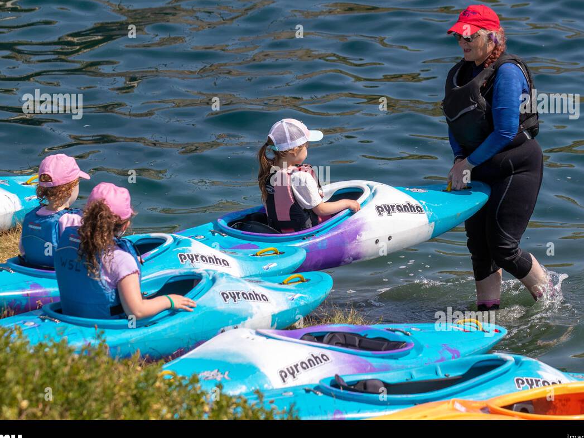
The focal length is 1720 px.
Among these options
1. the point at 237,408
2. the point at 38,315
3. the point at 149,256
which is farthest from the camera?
the point at 149,256

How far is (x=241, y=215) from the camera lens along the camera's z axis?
54.5 ft

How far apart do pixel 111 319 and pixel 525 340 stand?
4950 millimetres

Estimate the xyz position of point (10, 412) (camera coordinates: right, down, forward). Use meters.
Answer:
(-1.25, 0.86, 7.67)

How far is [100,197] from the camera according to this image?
11177 mm

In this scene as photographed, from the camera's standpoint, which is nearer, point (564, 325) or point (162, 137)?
point (564, 325)

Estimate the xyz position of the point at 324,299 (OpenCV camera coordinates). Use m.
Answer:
(0.27, 0.66, 14.24)

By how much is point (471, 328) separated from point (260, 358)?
2.68m

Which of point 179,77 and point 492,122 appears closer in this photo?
point 492,122

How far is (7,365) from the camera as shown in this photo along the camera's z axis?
8514mm

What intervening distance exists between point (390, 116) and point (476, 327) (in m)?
12.5

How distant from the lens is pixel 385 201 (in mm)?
16495

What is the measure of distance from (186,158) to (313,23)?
28.8ft

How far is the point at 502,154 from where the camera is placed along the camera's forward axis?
1421 cm

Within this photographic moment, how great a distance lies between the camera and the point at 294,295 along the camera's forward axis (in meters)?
13.8

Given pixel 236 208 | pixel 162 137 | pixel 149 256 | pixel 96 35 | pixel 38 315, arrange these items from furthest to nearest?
1. pixel 96 35
2. pixel 162 137
3. pixel 236 208
4. pixel 149 256
5. pixel 38 315

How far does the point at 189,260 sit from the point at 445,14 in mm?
18235

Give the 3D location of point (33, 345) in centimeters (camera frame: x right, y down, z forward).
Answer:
(-159, 78, 1059)

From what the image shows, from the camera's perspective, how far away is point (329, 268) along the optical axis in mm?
16394

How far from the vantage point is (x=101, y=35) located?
31.0 metres

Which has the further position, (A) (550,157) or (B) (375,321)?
(A) (550,157)

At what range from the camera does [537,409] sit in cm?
1060

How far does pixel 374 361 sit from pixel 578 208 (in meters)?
9.85
